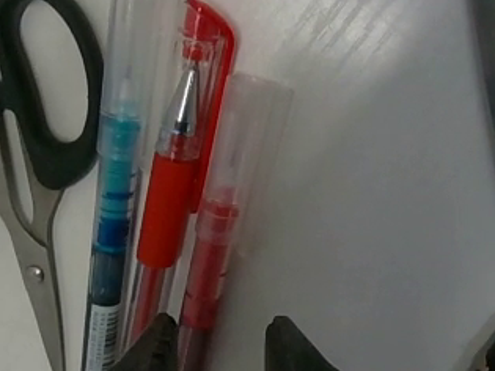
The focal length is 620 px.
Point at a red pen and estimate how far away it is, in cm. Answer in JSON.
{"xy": [184, 142], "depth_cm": 14.5}
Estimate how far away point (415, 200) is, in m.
0.140
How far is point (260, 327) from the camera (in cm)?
16.4
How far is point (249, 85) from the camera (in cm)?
14.0
